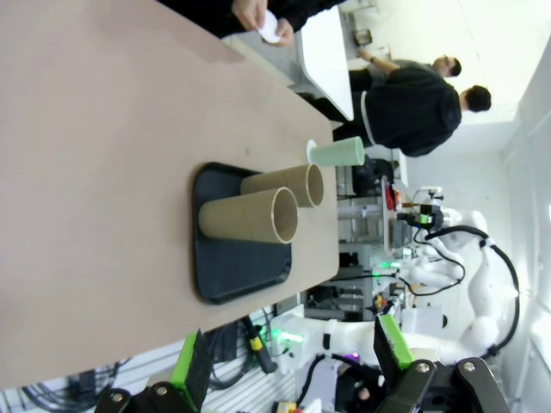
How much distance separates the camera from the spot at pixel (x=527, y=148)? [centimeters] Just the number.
267.6

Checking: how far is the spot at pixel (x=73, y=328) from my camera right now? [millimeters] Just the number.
320

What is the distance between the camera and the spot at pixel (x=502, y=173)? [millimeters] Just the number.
3778

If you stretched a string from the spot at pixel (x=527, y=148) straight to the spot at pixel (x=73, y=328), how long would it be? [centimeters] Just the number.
401.1

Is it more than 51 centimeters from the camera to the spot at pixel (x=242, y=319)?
yes

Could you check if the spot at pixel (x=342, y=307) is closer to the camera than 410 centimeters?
yes

